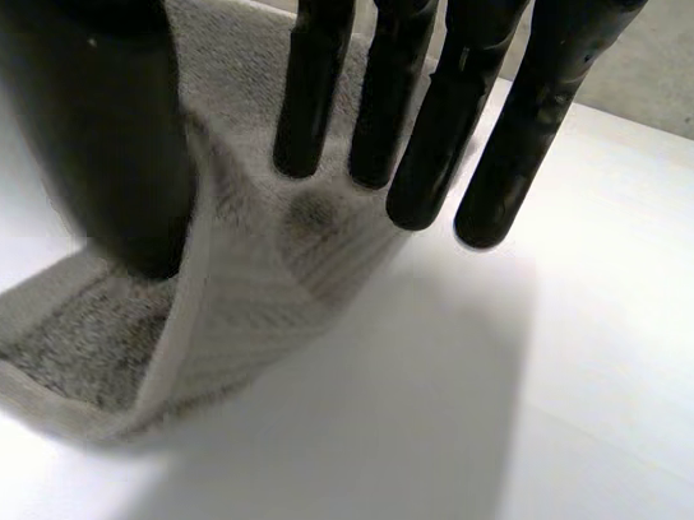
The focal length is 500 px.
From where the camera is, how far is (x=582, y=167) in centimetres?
44.2

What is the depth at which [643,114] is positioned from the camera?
57.1 centimetres

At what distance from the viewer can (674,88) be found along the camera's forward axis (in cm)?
54.9

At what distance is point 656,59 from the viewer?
54.5 centimetres

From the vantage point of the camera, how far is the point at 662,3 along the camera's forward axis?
523 millimetres

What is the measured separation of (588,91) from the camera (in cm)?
58.1

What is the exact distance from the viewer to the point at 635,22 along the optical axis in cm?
53.8

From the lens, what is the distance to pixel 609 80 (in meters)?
0.57
